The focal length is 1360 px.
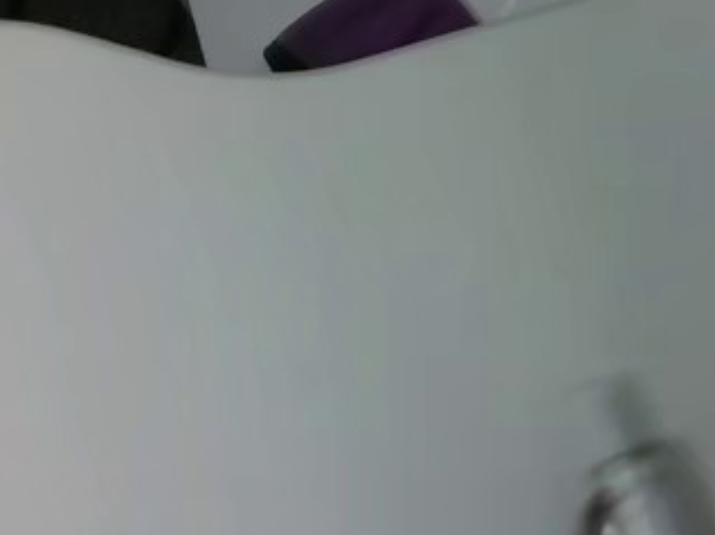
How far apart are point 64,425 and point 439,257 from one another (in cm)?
6.2

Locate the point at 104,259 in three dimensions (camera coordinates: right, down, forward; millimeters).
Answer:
(-39, -1, 214)

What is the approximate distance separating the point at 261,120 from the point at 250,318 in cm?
3.1

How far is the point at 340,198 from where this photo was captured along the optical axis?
211 mm

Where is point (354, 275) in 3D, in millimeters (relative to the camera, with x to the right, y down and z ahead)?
(-1, 1, 208)

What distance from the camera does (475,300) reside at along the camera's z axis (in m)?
0.205

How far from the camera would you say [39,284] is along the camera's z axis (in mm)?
214

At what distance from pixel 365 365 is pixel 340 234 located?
2.1cm

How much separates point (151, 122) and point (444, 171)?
0.047m

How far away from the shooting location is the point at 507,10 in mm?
765

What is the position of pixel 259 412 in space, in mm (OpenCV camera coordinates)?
(-15, 22, 206)

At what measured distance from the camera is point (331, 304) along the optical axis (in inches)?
8.18

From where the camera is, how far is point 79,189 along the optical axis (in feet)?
0.709

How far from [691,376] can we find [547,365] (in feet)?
0.070

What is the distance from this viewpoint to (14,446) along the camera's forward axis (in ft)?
0.689

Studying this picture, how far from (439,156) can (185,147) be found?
4.0cm

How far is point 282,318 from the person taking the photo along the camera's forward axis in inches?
8.21

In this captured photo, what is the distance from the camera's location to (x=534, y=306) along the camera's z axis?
0.204 m
